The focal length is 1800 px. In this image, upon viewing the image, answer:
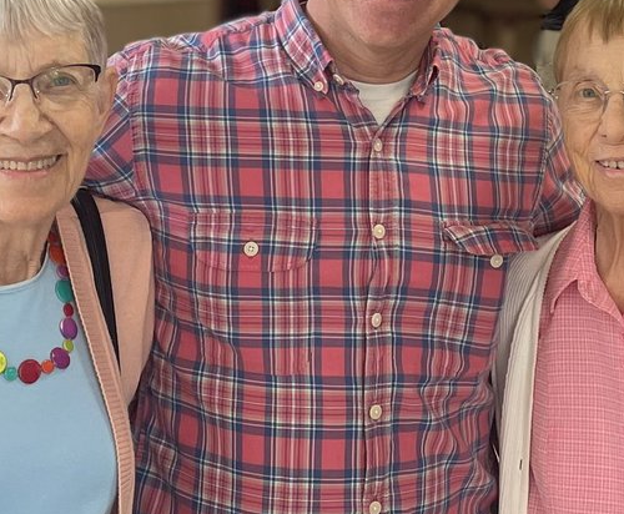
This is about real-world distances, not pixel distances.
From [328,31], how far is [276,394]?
420 millimetres

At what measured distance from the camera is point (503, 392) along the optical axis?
2069mm

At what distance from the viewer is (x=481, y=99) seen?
211cm

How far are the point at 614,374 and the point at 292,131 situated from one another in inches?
17.7

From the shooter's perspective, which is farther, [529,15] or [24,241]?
[529,15]

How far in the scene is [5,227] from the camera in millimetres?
1706

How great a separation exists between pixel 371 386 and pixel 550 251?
0.84ft

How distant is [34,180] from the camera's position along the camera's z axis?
167cm

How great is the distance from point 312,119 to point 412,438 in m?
0.37

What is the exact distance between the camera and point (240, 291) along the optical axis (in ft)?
6.44

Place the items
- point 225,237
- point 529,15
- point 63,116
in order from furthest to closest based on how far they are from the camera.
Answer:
1. point 529,15
2. point 225,237
3. point 63,116

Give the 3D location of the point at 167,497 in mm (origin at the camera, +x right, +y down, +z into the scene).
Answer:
(-162, 271, 2026)

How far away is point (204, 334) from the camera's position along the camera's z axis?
1.97 metres

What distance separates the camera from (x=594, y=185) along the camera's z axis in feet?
6.07

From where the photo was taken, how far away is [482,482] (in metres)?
2.07

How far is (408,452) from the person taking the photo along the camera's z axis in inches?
78.3

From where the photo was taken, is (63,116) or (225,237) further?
(225,237)

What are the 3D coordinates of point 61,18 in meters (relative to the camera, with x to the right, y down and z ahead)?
(-0.23, -0.22, 1.67)

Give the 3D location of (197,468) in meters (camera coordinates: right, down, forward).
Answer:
(-0.13, 0.23, 1.99)

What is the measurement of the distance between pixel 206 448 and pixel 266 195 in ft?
0.94

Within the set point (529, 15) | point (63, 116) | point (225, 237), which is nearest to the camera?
point (63, 116)

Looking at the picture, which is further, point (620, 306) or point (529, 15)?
point (529, 15)

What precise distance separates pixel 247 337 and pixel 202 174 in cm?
19
